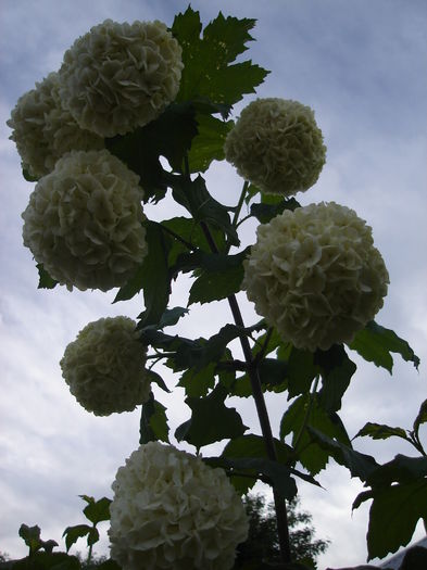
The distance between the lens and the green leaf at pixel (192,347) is 68.4 centimeters.
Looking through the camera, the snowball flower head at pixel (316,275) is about 55.3 centimeters away.
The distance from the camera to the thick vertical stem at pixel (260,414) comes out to 66.1 centimeters.
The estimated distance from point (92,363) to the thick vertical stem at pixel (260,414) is 14.4 centimeters.
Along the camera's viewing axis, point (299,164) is 69.1 centimeters out.
